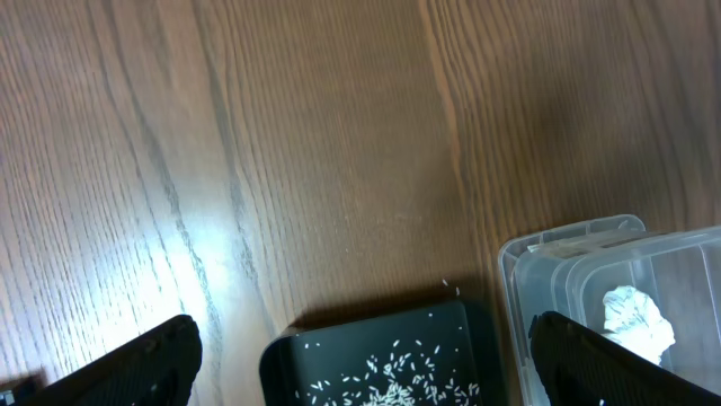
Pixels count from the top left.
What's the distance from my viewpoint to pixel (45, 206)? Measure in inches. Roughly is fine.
Around 12in.
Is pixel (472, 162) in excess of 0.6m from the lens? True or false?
False.
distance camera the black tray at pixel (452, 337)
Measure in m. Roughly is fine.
It's 0.33m away.
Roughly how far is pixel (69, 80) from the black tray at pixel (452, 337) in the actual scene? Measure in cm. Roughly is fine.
Looks like 40cm.
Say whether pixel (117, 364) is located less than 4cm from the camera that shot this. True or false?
False.
